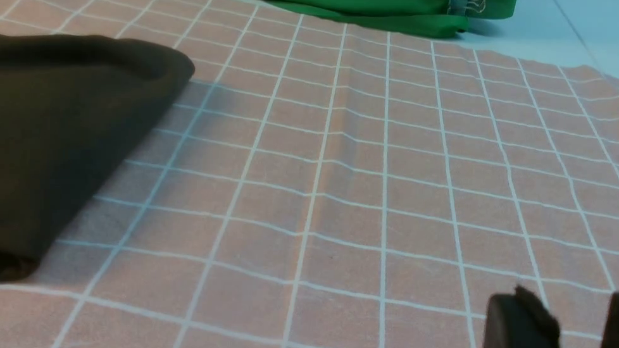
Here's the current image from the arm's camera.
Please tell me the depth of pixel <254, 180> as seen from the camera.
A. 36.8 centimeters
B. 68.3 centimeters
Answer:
A
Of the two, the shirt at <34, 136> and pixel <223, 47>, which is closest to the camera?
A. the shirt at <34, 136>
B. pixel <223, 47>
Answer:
A
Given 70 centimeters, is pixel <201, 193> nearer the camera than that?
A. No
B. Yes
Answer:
B
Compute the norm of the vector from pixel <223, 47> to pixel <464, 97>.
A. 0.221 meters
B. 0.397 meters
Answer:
A
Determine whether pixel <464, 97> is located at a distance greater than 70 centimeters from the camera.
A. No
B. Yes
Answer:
A
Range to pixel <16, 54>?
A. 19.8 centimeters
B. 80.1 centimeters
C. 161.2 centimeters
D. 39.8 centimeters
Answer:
D
